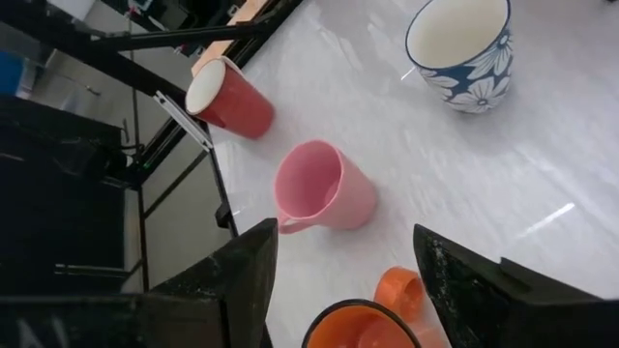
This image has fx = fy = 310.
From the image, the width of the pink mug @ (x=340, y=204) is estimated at 0.108 meters.
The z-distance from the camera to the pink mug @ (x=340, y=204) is 0.308 meters.
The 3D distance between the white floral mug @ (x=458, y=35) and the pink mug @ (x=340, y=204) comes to 0.182 meters.
